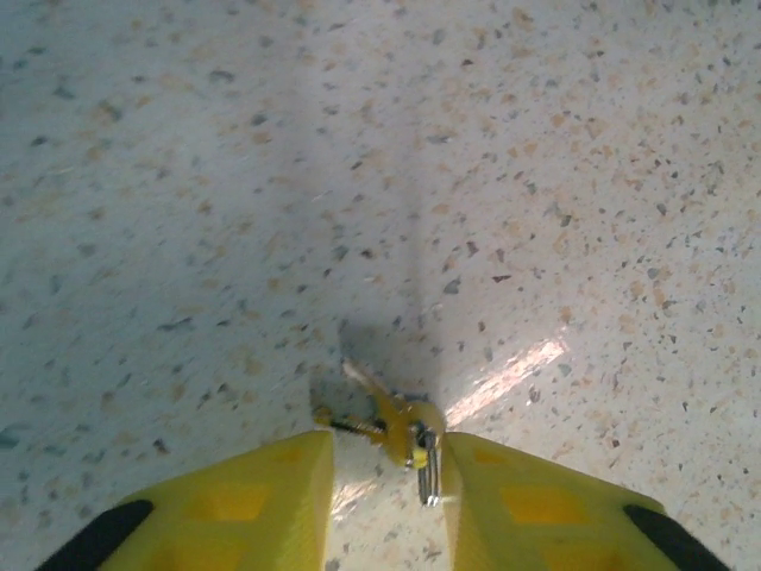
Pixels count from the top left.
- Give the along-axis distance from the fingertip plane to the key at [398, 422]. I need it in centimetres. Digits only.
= 1.0
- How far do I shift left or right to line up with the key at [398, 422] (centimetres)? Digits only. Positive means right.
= 0.3
